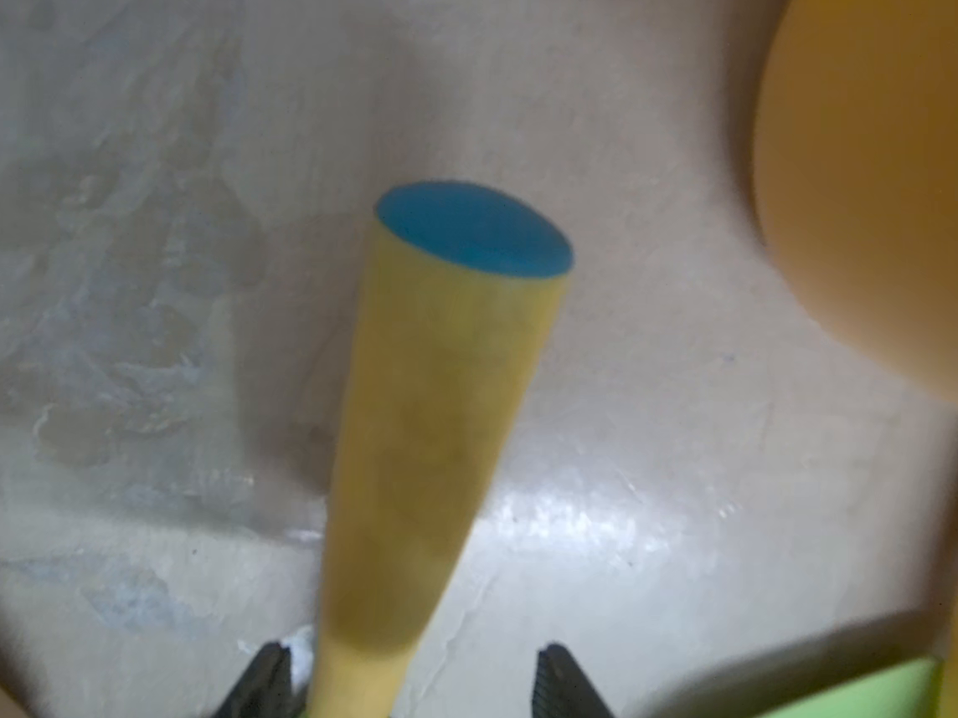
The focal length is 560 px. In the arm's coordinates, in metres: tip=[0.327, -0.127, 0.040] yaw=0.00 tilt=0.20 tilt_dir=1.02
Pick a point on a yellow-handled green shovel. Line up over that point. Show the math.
Yellow-handled green shovel: at (429, 475)
Going straight down, the gripper lands at: (428, 657)
Error right in the picture ≈ -0.001 m
Error up in the picture ≈ 0.040 m
Picture right, in the arm's axes = (cos(yaw), sin(yaw)) = (cos(0.00), sin(0.00)) = (1.000, 0.000)
Picture up, in the arm's axes = (-sin(yaw), cos(yaw)) = (0.000, 1.000)
Move = error right × picture right + error up × picture up = -0.001 × (1.000, 0.000) + 0.040 × (0.000, 1.000) = (-0.001, 0.040) m
Target = tip + move = (0.327, -0.127) + (-0.001, 0.040) = (0.326, -0.087) m
Distance to move = √((-0.001)² + 0.040²) = 0.040 m
Lined up before the move (within 0.02 m)? 0.040 ≥ 0.02, so no
